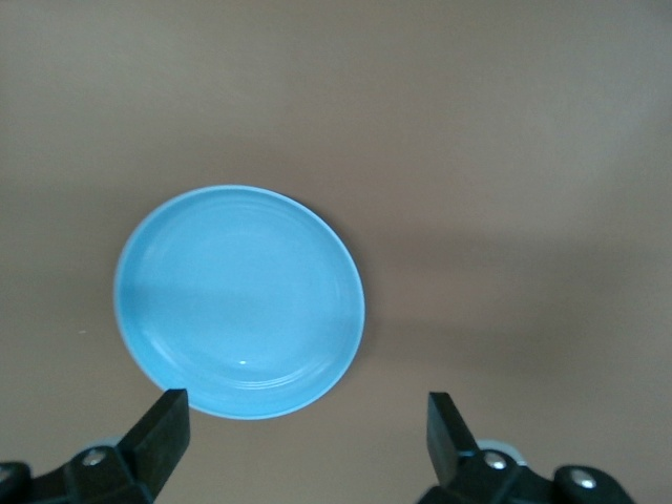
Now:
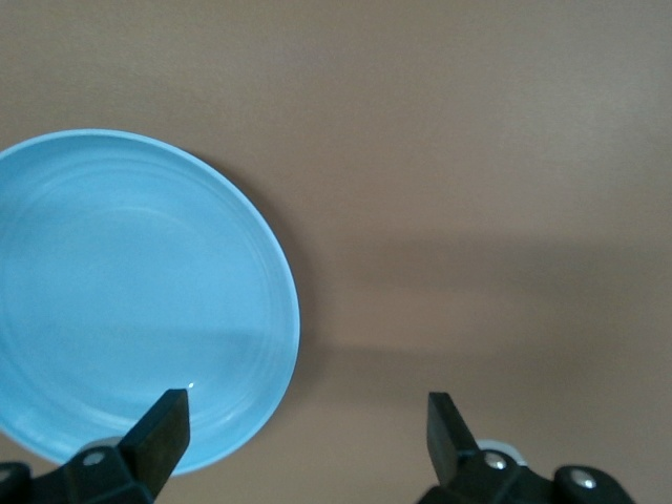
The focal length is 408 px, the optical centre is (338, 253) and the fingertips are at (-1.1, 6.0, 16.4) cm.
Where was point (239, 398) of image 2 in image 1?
[325, 359]
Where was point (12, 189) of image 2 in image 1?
[165, 225]
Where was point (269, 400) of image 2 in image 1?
[346, 359]
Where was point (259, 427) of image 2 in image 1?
[338, 380]
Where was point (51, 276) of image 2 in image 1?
[187, 279]
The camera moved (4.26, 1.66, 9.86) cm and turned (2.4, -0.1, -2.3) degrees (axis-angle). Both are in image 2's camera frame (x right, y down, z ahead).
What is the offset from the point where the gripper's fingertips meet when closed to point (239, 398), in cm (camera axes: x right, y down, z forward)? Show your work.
Same point in image 1: (325, 359)
Lens distortion: small
With the camera's turn undone = (325, 359) rotated by (-2.4, 0.1, 2.3) degrees = (321, 377)
Disparity in x = 321 − 239 = 82 px
Pixels from centre = 321 − 338 = -17 px
Depth = (focal length × move right − pixels from centre × move ahead) ÷ disparity = (408 × 4.26 − (-17) × 9.86) ÷ 82 = (1738.08 − (-167.62)) ÷ 82 = 1905.7 ÷ 82 = 23.2 cm
Right of the camera = (x − centre x) × depth ÷ focal length = (239 − 338) × 23.2 ÷ 408 = -5.6 cm
Down from the camera = (y − centre y) × depth ÷ focal length = (398 − 253) × 23.2 ÷ 408 = 8.2 cm
Offset = (right, down, depth) − fingertips = (-5.6, 8.2, 23.2) − (-1.1, 6.0, 16.4) = (-4.5, 2.2, 6.8) cm
Is that point where the fingertips would close? no
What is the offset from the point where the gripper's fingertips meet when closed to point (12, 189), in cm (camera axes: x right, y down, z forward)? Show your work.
Same point in image 1: (165, 225)
Lens distortion: small
With the camera's turn undone = (165, 225) rotated by (-2.4, 0.1, 2.3) degrees = (167, 235)
Disparity in x = 167 − 12 = 155 px
Pixels from centre = 167 − 338 = -171 px
Depth = (focal length × move right − pixels from centre × move ahead) ÷ disparity = (408 × 4.26 − (-171) × 9.86) ÷ 155 = (1738.08 − (-1686.06)) ÷ 155 = 3424.14 ÷ 155 = 22.1 cm
Right of the camera ≈ -17.9 cm
Down from the camera ≈ -3.5 cm
Offset = (right, down, depth) − fingertips = (-17.9, -3.5, 22.1) − (-1.1, 6.0, 16.4) = (-16.8, -9.5, 5.7) cm
Is that point where the fingertips would close? no
